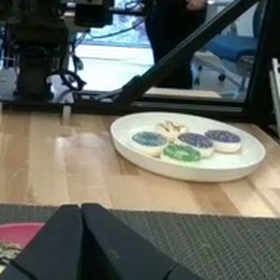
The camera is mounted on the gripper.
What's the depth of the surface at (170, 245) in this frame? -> About 17.3 inches
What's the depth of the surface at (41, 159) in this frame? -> About 22.7 inches
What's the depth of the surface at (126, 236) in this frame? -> About 3.4 inches
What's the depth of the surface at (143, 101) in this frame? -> About 32.0 inches
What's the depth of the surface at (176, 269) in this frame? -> About 2.9 inches
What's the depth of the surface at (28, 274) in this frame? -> About 2.7 inches
